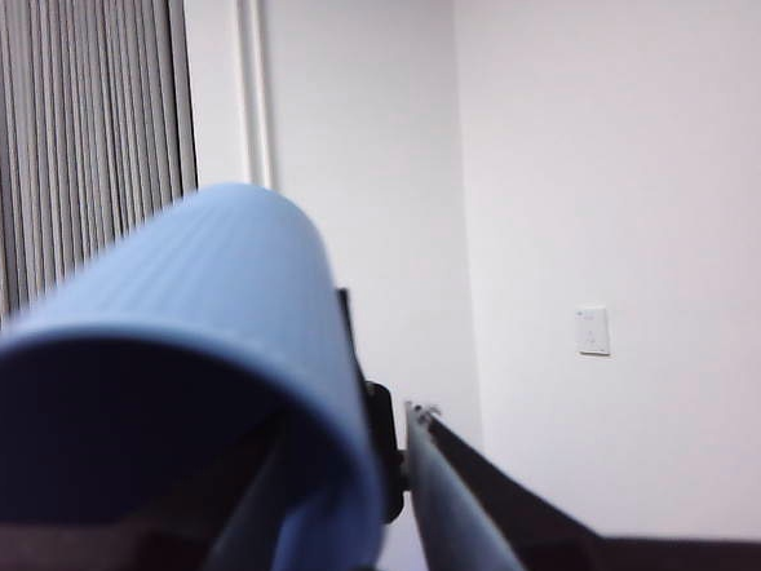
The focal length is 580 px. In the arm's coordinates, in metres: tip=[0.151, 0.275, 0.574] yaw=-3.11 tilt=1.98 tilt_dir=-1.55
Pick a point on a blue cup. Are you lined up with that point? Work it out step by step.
Blue cup: pixel (212, 286)
Spot straight below the gripper: (362, 448)
Gap right in the image ≈ -0.029 m
Gap up in the image ≈ -0.012 m, ignoring height (the point only appears above the landing spot because of the viewpoint)
Image right, in the arm's axes = (cos(yaw), sin(yaw)) = (cos(-3.11), sin(-3.11)) = (-1.000, -0.032)
Image up, in the arm's axes = (-sin(yaw), cos(yaw)) = (0.032, -1.000)
Move = gap right × image right + gap up × image up = -0.029 × (-1.000, -0.032) + (-0.012) × (0.032, -1.000) = (0.029, 0.013) m
New position = tip + move = (0.151, 0.275) + (0.029, 0.013) = (0.180, 0.288) m
Length of the move = √(0.029² + 0.013²) = 0.032 m
Lined up (within 0.02 m)? 0.032 ≥ 0.02, so no
